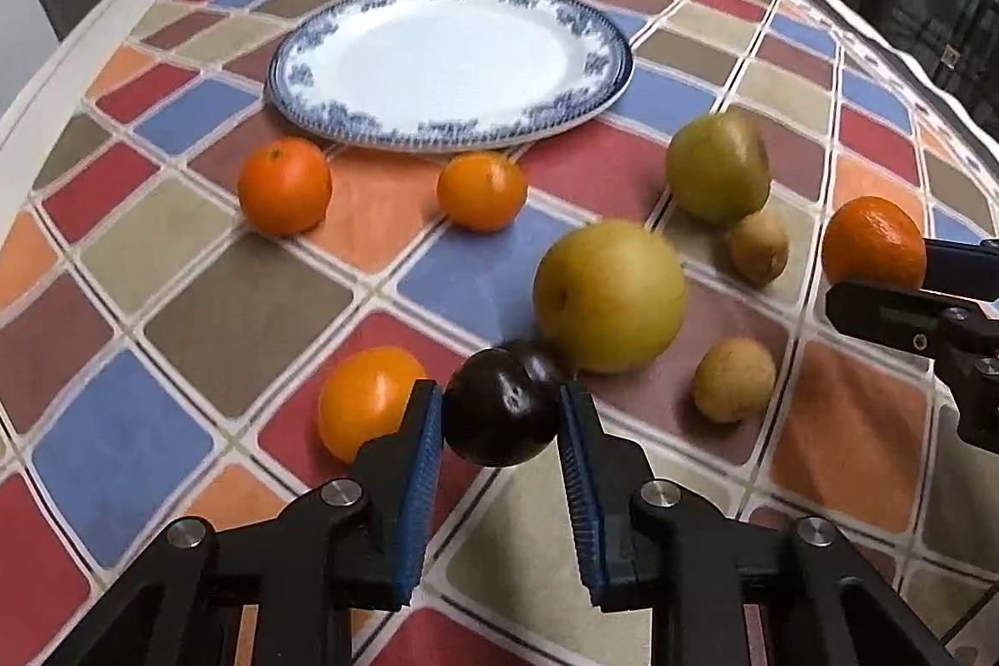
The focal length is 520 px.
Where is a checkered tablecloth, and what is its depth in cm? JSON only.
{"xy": [209, 315], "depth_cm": 18.0}
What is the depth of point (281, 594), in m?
0.052
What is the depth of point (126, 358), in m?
0.165
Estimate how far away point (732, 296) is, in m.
0.194
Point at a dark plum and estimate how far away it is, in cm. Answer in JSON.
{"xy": [504, 408], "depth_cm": 10.9}
